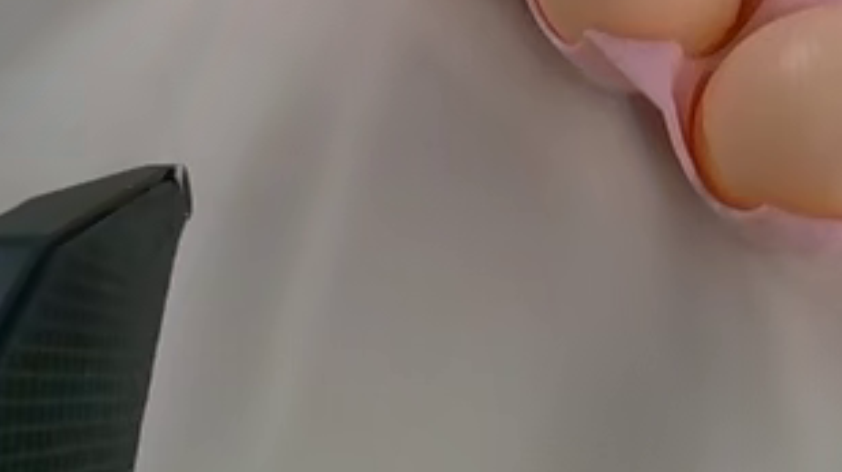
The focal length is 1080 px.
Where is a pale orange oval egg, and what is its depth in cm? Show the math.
Location: (827, 113)
Endpoints: (818, 217), (841, 5)
Size in pixels = sqrt((841 - 818)^2 + (217 - 5)^2) = 213 px
True size ≈ 3.6 cm
Distance = focal length * true size / size in pixels = 1080 * 3.6 / 213 = 18.3 cm
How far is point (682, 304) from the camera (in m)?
0.20
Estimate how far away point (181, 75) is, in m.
0.24
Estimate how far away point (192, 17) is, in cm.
25.5
